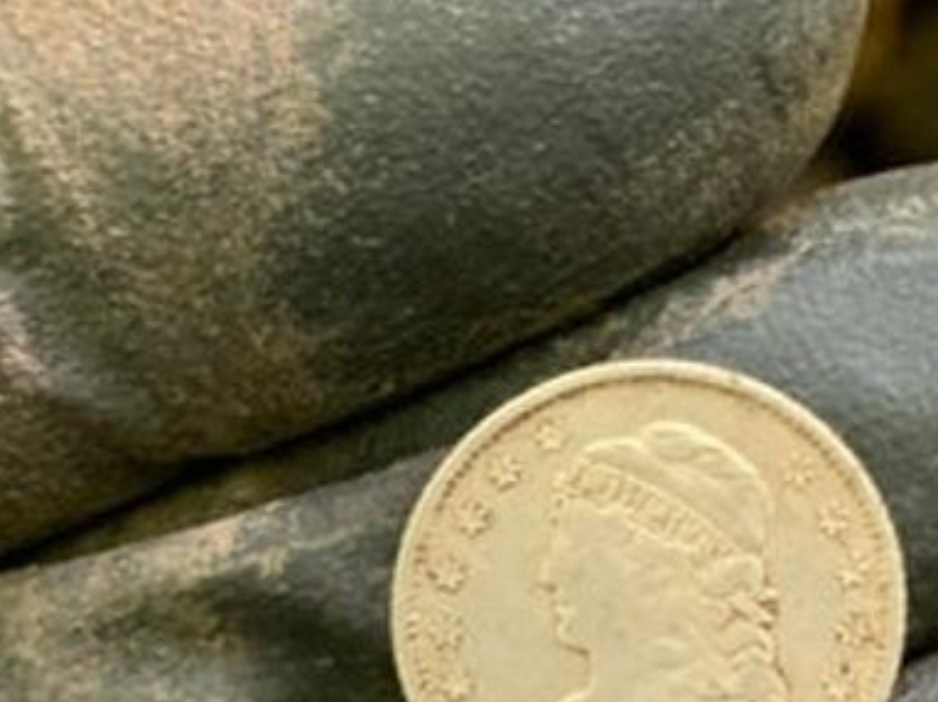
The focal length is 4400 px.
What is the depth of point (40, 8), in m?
0.13
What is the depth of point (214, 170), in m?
0.13
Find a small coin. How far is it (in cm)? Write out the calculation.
Location: (649, 612)
Opposite edges: (399, 666), (899, 558)
Span in pixels = sqrt((899 - 399)^2 + (666 - 558)^2) = 512 px
True span ≈ 1.6 cm
Distance from the camera = focal length * true span / span in pixels = 4400 * 1.6 / 512 = 13.8 cm
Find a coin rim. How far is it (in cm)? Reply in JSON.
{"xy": [580, 384], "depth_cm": 13.3}
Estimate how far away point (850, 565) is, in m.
0.13
